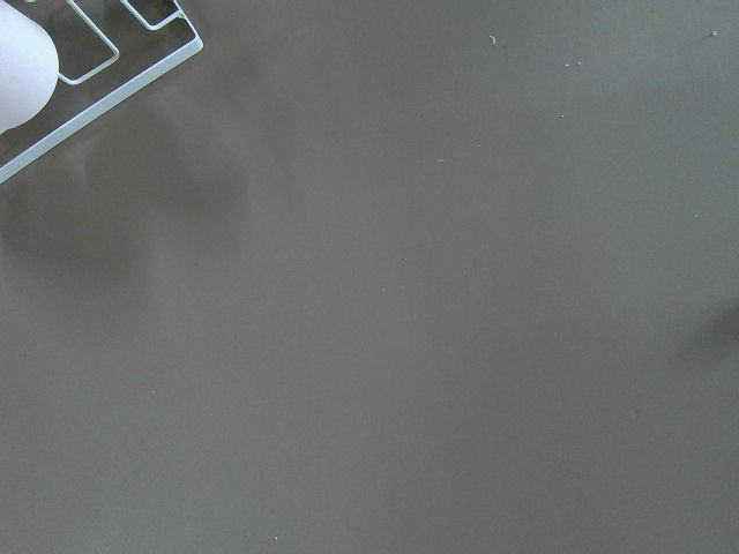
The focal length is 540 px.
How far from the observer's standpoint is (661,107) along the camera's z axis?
41.5 centimetres

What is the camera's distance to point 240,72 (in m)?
0.414

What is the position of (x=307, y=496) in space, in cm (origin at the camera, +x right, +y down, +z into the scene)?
(-4.5, 15.7, 38.9)

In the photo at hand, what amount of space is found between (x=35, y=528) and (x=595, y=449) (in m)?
0.411

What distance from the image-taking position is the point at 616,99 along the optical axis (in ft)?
1.361

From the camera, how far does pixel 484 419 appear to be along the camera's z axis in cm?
39.5

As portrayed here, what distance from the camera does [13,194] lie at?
40.5 cm

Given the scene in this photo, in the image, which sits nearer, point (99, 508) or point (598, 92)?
point (99, 508)

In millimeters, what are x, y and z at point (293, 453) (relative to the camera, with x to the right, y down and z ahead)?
(-56, 126, 392)

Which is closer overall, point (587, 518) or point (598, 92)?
point (587, 518)

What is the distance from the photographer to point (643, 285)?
0.404m

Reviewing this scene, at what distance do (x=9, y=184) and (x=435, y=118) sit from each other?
328mm

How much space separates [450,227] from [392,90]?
0.380ft

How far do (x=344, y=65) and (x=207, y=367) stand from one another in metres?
0.252

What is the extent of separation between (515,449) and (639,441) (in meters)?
0.092

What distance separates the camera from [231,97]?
1.353 feet

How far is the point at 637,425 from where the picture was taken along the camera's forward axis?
0.395 meters

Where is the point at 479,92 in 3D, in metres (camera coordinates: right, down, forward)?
(0.085, -0.145, 0.415)

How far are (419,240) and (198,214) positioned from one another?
6.62 inches

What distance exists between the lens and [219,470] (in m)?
0.390
